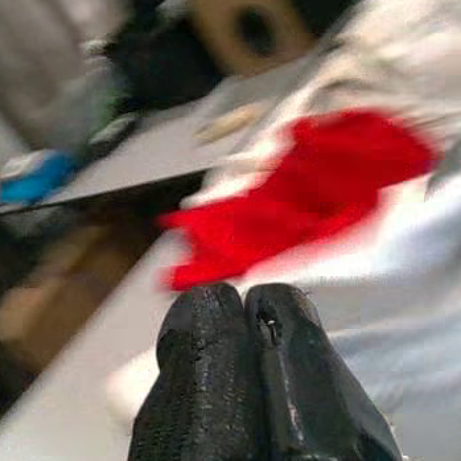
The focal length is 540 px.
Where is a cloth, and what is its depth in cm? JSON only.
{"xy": [345, 156], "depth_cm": 47.7}
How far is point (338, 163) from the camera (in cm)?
48.1
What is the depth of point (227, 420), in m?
0.06
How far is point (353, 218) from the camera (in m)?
0.47
